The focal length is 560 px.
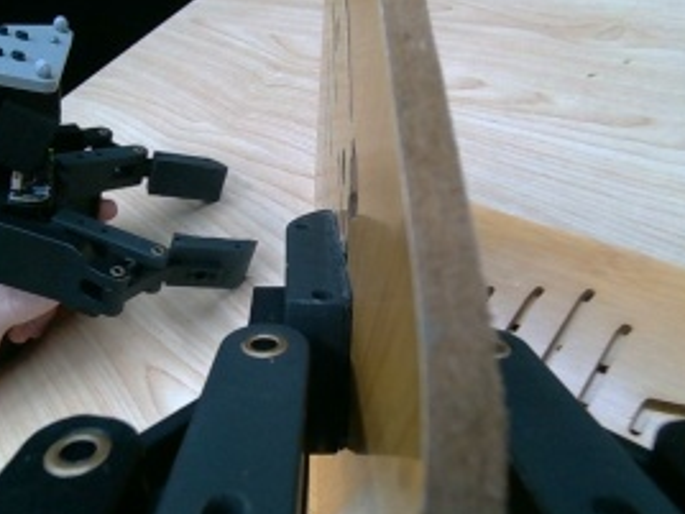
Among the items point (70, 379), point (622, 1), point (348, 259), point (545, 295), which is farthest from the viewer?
point (622, 1)

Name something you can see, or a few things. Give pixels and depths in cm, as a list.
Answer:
- thin brown wooden board [412, 164]: 6.0 cm

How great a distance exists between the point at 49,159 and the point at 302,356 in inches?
8.23

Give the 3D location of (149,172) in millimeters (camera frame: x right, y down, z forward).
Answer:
(-103, -45, 288)

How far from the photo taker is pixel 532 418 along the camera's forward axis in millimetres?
66

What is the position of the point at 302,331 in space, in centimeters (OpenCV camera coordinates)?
(-0.6, 1.2, 8.8)

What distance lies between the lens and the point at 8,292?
227 millimetres

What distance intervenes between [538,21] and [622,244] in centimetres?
16.7

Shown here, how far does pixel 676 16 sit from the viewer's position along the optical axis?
28.8 cm

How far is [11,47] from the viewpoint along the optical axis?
19.1cm

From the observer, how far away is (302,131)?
32.4 cm

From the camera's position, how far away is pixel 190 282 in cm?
23.8

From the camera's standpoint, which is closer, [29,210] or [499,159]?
[29,210]

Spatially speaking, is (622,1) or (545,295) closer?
(545,295)

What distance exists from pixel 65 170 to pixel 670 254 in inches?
9.83

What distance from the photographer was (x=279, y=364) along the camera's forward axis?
0.242 feet

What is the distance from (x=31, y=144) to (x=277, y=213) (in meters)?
0.121

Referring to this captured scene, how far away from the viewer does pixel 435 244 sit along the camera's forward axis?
56 millimetres
